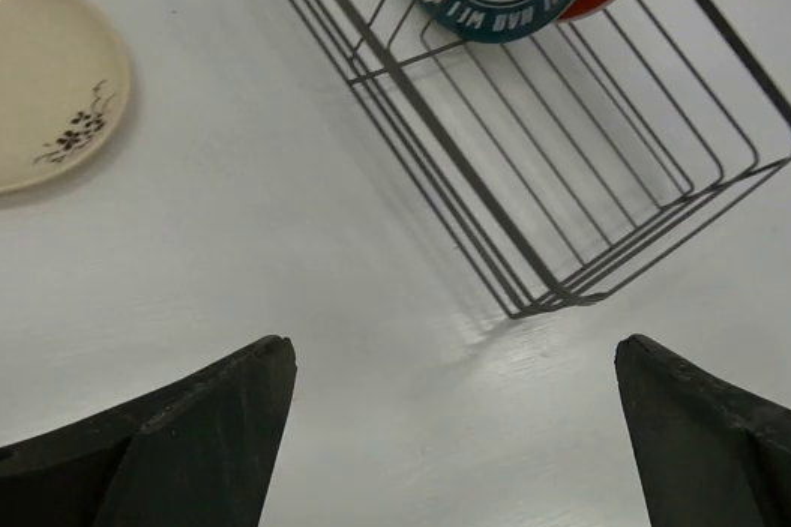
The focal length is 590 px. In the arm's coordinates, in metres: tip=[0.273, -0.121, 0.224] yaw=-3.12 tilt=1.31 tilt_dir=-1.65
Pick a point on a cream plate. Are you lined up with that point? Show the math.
Cream plate: at (45, 77)
Spot straight below the gripper: (343, 447)
Error right in the picture ≈ -0.189 m
Error up in the picture ≈ 0.198 m
Picture right, in the arm's axes = (cos(yaw), sin(yaw)) = (cos(-3.12), sin(-3.12)) = (-1.000, -0.022)
Picture up, in the arm's axes = (-sin(yaw), cos(yaw)) = (0.022, -1.000)
Move = error right · picture right + error up · picture up = -0.189 · (-1.000, -0.022) + 0.198 · (0.022, -1.000) = (0.193, -0.194) m
New position = tip + move = (0.273, -0.121) + (0.193, -0.194) = (0.466, -0.315) m
Distance to move = √(0.193² + (-0.194)²) = 0.274 m
Lined up (within 0.02 m)? 0.274 ≥ 0.02, so no
